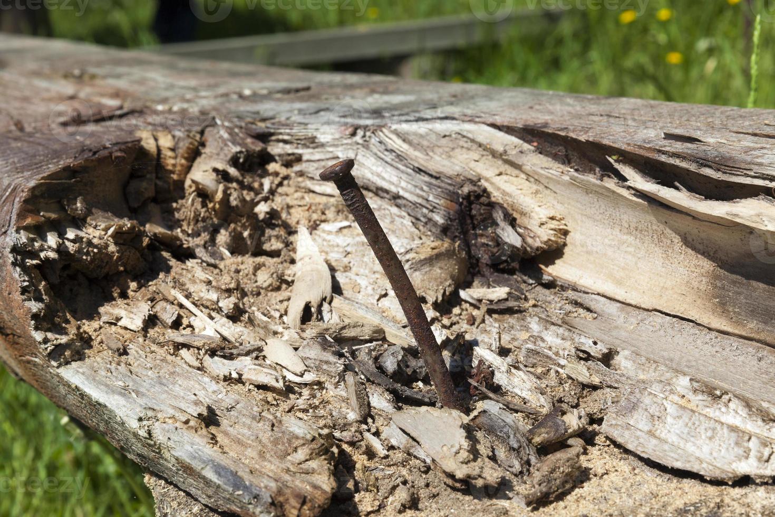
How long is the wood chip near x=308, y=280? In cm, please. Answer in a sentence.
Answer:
End to end, the wood chip near x=308, y=280 spans about 3.0cm.
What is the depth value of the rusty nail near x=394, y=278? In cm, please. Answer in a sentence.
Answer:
The rusty nail near x=394, y=278 sits 25.0cm from the camera.
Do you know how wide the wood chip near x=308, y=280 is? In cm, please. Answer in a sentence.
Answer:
To fit around the wood chip near x=308, y=280, the fingers should spread 1.1cm.
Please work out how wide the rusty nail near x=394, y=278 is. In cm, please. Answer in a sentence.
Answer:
The span of the rusty nail near x=394, y=278 from edge to edge is 0.5cm.
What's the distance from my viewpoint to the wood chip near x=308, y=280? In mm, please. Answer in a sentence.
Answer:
The wood chip near x=308, y=280 has a depth from the camera of 283mm.
